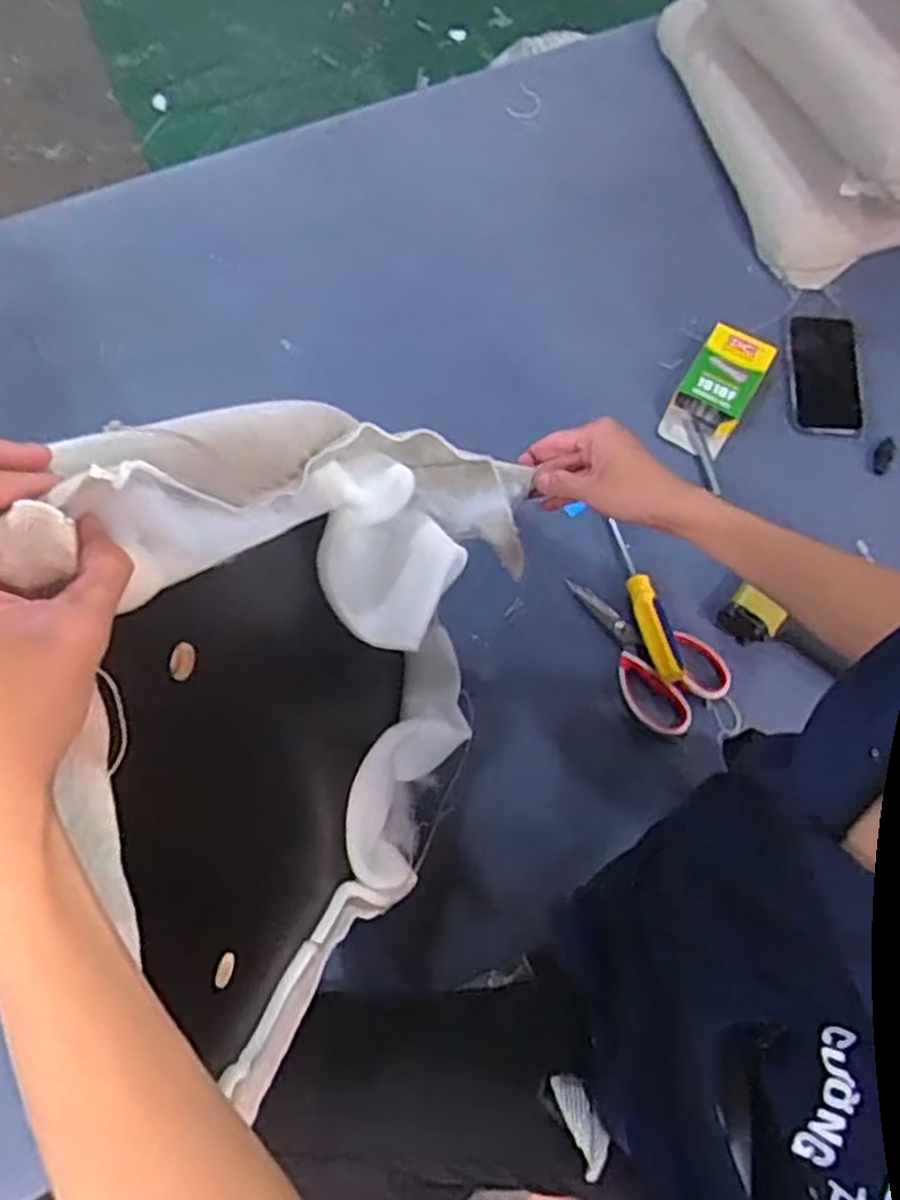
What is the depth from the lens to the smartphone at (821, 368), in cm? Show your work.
Edges: (821, 317), (829, 435)
True span parallel to the image plane ≈ 13.3 cm
Span in pixels = √((829 − 821)² + (435 − 317)²) = 118 px
Focal length ≈ 810 px
Distance = focal length × true span ÷ span in pixels = 810 × 13.3 ÷ 118 = 91.3 cm
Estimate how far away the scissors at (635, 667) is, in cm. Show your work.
Edges: (566, 582), (737, 717)
True span parallel to the image plane ≈ 22.2 cm
Span in pixels = √((737 − 566)² + (717 − 582)²) = 218 px
Distance = focal length × true span ÷ span in pixels = 810 × 22.2 ÷ 218 = 82.5 cm
